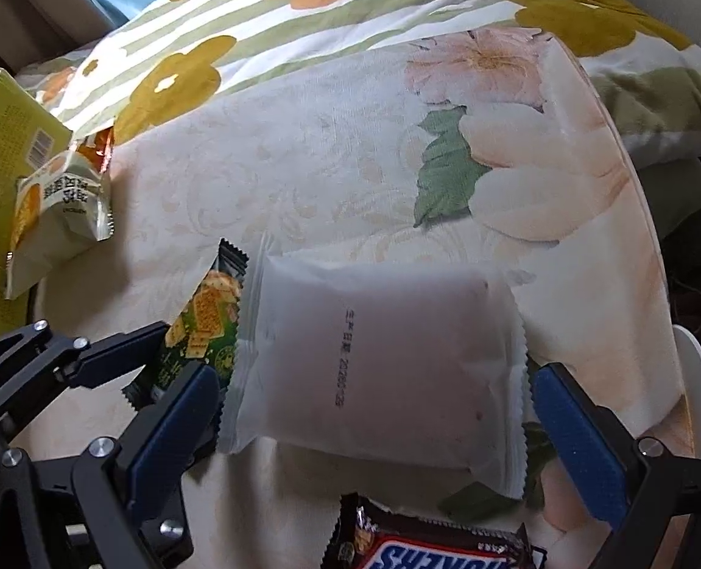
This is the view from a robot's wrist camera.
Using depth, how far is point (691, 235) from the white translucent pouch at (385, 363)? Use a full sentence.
The 3D distance between point (691, 235) and the white translucent pouch at (385, 363) comes to 56.6 centimetres.
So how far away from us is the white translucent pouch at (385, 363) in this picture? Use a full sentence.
The distance from the camera to the white translucent pouch at (385, 363) is 10.2 centimetres.
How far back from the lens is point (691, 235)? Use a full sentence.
The z-distance from the camera to point (691, 235) is 37.5 centimetres.
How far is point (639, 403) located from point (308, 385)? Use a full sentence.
The distance separating point (639, 403) and point (308, 385) is roughly 11.2 centimetres.
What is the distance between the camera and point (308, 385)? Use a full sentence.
The distance from the camera to point (308, 385) is 10.7 centimetres.
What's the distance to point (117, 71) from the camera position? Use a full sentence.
The distance from the camera to point (117, 71) is 65.8 centimetres.
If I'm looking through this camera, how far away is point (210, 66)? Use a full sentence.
The range from the camera to point (210, 66) is 52.7 centimetres.
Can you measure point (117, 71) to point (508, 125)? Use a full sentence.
The actual distance between point (117, 71) and point (508, 125) is close to 91.9 centimetres.
